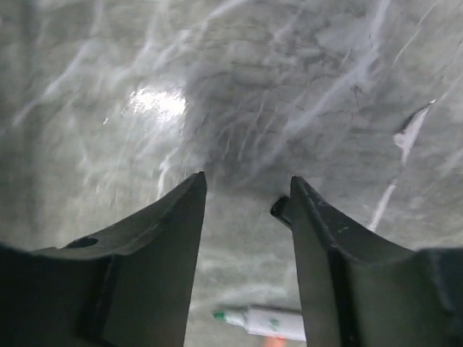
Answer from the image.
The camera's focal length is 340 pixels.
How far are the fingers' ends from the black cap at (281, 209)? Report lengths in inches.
around 1 in
